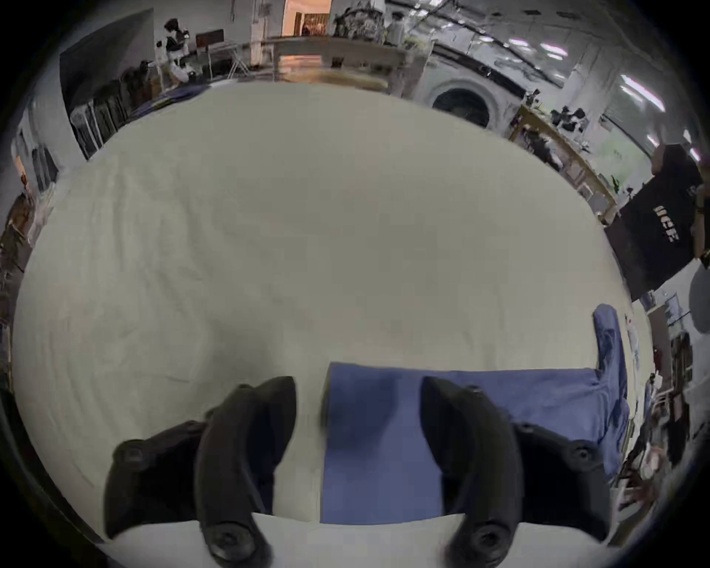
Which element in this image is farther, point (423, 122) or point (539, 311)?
point (423, 122)

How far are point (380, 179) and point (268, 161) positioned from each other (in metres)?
0.138

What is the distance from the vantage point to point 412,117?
0.376 m

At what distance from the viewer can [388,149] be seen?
0.877 feet

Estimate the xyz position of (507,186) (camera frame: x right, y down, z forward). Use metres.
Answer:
(0.296, -0.190, 0.310)

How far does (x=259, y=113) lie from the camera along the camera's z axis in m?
0.273

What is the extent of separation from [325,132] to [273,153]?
97mm

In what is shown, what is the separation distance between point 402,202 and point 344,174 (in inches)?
2.91

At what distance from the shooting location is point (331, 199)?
205mm

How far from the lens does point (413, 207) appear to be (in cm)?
21.8

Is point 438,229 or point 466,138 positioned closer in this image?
point 438,229

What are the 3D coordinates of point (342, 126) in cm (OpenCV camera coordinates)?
(-2.1, -25.8, 28.2)

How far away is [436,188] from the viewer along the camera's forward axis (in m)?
0.244

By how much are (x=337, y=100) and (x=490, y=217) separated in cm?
40.5

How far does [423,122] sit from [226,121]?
406 millimetres

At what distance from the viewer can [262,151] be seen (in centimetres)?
22.1

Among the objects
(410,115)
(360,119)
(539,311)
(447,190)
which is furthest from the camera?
(410,115)

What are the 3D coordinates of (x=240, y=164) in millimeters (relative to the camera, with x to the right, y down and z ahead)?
(-142, -147, 207)

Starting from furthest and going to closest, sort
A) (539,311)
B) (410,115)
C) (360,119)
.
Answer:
1. (410,115)
2. (360,119)
3. (539,311)

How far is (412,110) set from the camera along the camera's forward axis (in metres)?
0.409

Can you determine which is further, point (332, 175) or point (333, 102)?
point (333, 102)

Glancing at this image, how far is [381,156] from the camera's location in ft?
0.833

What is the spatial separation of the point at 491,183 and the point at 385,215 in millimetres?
252
